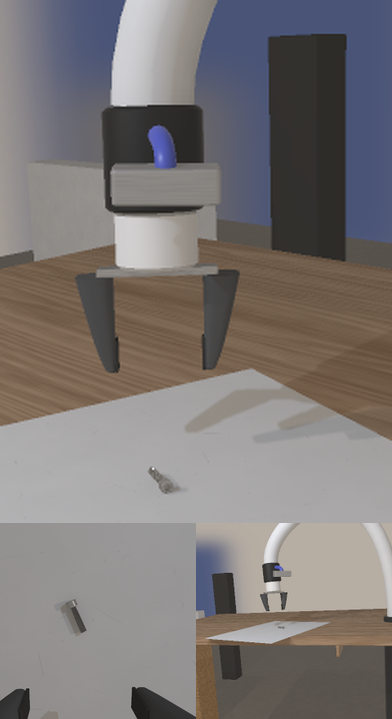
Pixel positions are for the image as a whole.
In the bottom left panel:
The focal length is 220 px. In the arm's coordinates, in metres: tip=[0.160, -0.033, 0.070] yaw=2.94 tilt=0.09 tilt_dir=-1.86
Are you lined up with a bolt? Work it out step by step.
Bolt: pixel (76, 615)
Going straight down, the gripper lands at: (74, 665)
Error right in the picture ≈ 0.002 m
Error up in the picture ≈ 0.046 m
Picture right, in the arm's axes = (cos(yaw), sin(yaw)) = (cos(2.94), sin(2.94)) = (-0.980, 0.200)
Picture up, in the arm's axes = (-sin(yaw), cos(yaw)) = (-0.200, -0.980)
Move = error right × picture right + error up × picture up = 0.002 × (-0.980, 0.200) + 0.046 × (-0.200, -0.980) = (-0.011, -0.045) m
Goal = tip + move = (0.160, -0.033) + (-0.011, -0.045) = (0.149, -0.078) m
Length of the move = √((-0.011)² + (-0.045)²) = 0.046 m
Lined up (within 0.02 m)? 0.046 ≥ 0.02, so no
